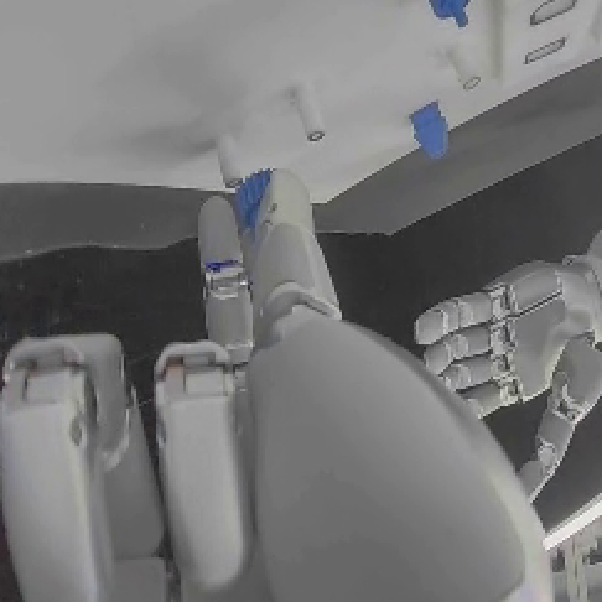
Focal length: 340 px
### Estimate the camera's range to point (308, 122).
13.2 cm

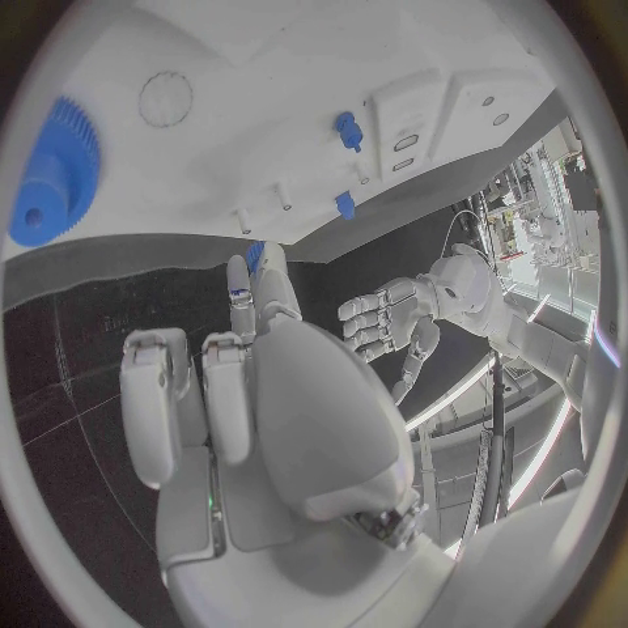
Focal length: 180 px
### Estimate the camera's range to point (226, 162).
8.8 cm

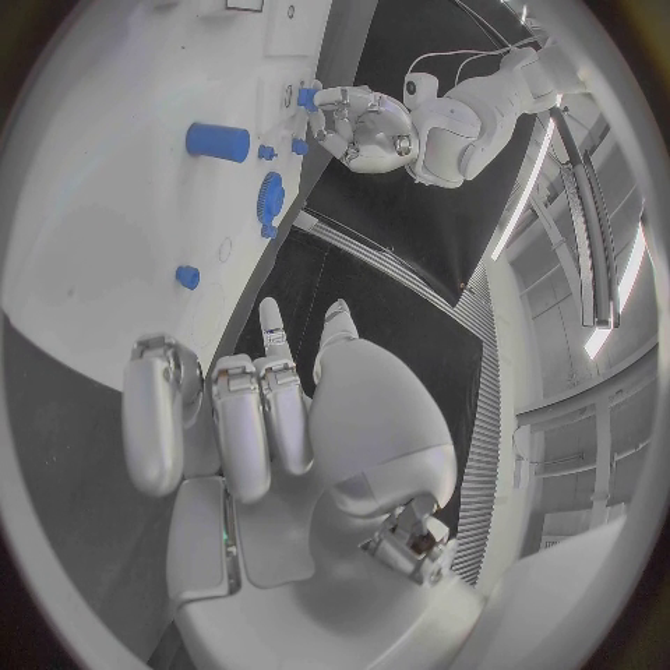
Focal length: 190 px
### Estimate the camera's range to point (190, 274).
11.2 cm

